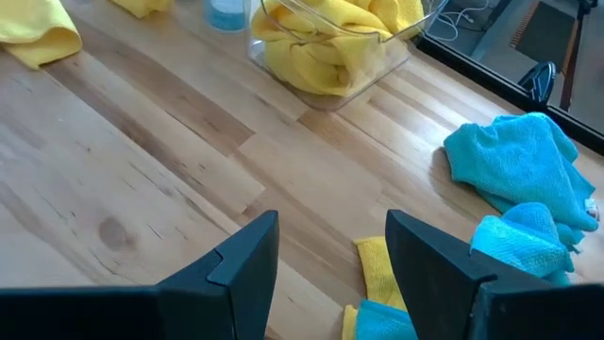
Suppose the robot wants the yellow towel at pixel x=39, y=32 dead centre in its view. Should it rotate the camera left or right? left
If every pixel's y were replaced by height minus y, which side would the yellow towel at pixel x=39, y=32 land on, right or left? left
